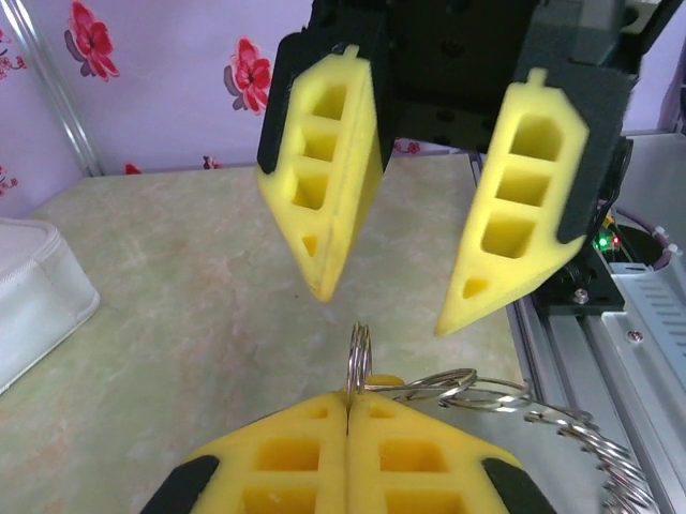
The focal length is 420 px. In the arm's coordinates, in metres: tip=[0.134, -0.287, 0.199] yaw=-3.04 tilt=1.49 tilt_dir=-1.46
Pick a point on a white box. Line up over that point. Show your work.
White box: at (48, 297)
Going straight down, the gripper lands: below the picture
Offset right in the picture ≈ -0.302 m
Offset up in the picture ≈ 0.233 m
Picture right, in the arm's axes = (cos(yaw), sin(yaw)) = (cos(-3.04), sin(-3.04)) = (-0.995, -0.101)
Picture up, in the arm's axes = (-sin(yaw), cos(yaw)) = (0.101, -0.995)
Move = offset right × picture right + offset up × picture up = -0.302 × (-0.995, -0.101) + 0.233 × (0.101, -0.995) = (0.324, -0.201) m
Target = tip + move = (0.134, -0.287) + (0.324, -0.201) = (0.458, -0.488) m
Length of the move = √(0.324² + (-0.201)²) = 0.381 m
Lined up before moving (within 0.02 m)? 0.381 ≥ 0.02, so no
